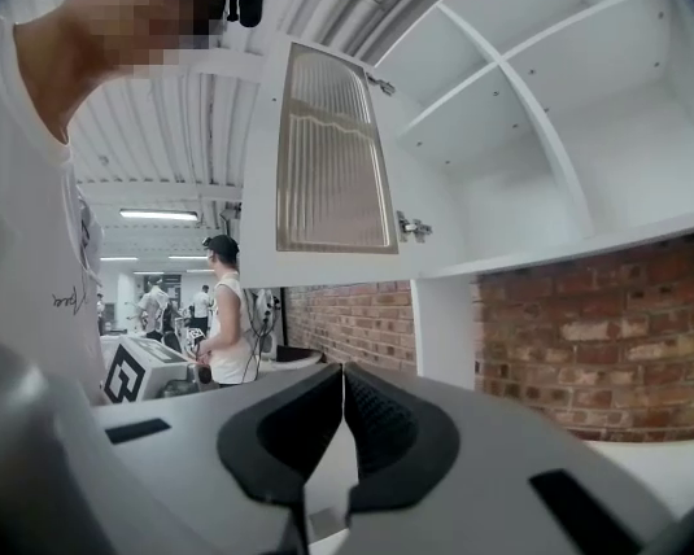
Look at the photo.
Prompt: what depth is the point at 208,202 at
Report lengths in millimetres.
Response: 2811 millimetres

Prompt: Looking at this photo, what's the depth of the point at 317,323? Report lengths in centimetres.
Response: 151.8 centimetres

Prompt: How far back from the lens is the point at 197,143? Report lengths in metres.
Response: 1.569 metres

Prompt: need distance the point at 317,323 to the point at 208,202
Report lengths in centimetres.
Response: 297.9 centimetres

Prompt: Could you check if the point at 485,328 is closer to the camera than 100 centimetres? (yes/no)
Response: yes

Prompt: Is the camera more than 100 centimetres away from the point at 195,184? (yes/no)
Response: yes

